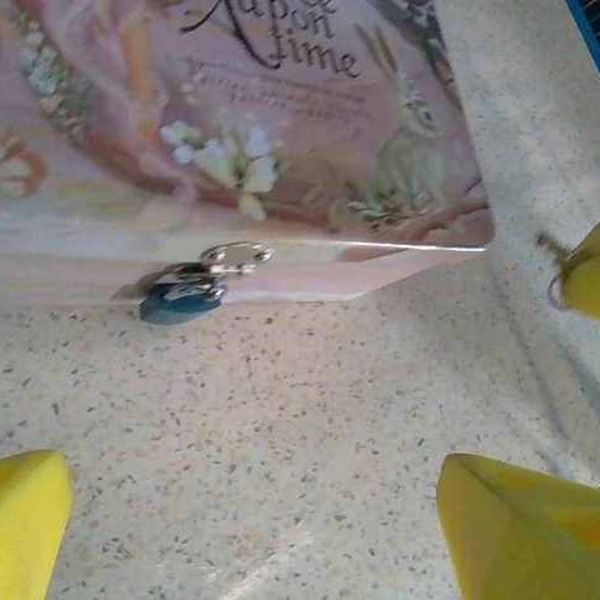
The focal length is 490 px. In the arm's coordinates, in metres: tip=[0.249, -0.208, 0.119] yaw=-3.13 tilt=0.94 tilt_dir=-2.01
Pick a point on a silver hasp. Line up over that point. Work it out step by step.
Silver hasp: pixel (238, 256)
Spot straight below the gripper: (106, 474)
Offset right in the picture ≈ 0.014 m
Offset up in the picture ≈ 0.063 m
Picture right, in the arm's axes = (cos(yaw), sin(yaw)) = (cos(-3.13), sin(-3.13)) = (-1.000, -0.012)
Picture up, in the arm's axes = (-sin(yaw), cos(yaw)) = (0.012, -1.000)
Move = offset right × picture right + offset up × picture up = 0.014 × (-1.000, -0.012) + 0.063 × (0.012, -1.000) = (-0.013, -0.063) m
New position = tip + move = (0.249, -0.208) + (-0.013, -0.063) = (0.236, -0.271) m
Length of the move = √((-0.013)² + (-0.063)²) = 0.064 m
Lined up to begin with (within 0.02 m)? 0.064 ≥ 0.02, so no
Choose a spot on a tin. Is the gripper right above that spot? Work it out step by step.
Tin: pixel (160, 126)
Spot straight below the gripper: (106, 474)
Offset right in the picture ≈ -0.017 m (measured parallel to the ground, though from here the point appears right of the landing spot)
Offset up in the picture ≈ 0.091 m
Picture right, in the arm's axes = (cos(yaw), sin(yaw)) = (cos(-3.13), sin(-3.13)) = (-1.000, -0.012)
Picture up, in the arm's axes = (-sin(yaw), cos(yaw)) = (0.012, -1.000)
Move = offset right × picture right + offset up × picture up = -0.017 × (-1.000, -0.012) + 0.091 × (0.012, -1.000) = (0.018, -0.091) m
New position = tip + move = (0.249, -0.208) + (0.018, -0.091) = (0.267, -0.299) m
Length of the move = √(0.018² + (-0.091)²) = 0.093 m
Lined up (within 0.02 m)? 0.093 ≥ 0.02, so no
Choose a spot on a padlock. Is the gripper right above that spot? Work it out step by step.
Padlock: pixel (179, 300)
Spot straight below the gripper: (106, 474)
Offset right in the picture ≈ 0.009 m
Offset up in the picture ≈ 0.058 m
Picture right, in the arm's axes = (cos(yaw), sin(yaw)) = (cos(-3.13), sin(-3.13)) = (-1.000, -0.012)
Picture up, in the arm's axes = (-sin(yaw), cos(yaw)) = (0.012, -1.000)
Move = offset right × picture right + offset up × picture up = 0.009 × (-1.000, -0.012) + 0.058 × (0.012, -1.000) = (-0.008, -0.058) m
New position = tip + move = (0.249, -0.208) + (-0.008, -0.058) = (0.241, -0.266) m
Length of the move = √((-0.008)² + (-0.058)²) = 0.059 m
Lined up (within 0.02 m)? 0.059 ≥ 0.02, so no
